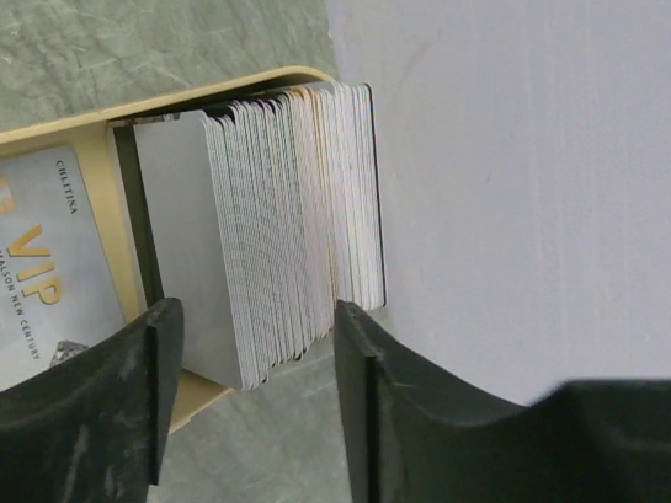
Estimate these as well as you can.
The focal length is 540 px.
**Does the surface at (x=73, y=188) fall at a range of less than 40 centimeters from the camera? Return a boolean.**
True

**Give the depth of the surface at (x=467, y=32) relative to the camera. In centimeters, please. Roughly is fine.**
Around 22 centimeters

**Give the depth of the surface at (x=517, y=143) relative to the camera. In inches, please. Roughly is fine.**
Around 9 inches

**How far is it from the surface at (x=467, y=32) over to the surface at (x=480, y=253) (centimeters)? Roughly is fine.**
Around 10 centimeters

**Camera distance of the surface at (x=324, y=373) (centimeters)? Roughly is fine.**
Around 29 centimeters

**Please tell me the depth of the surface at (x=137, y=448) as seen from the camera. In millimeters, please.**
Around 99 millimeters

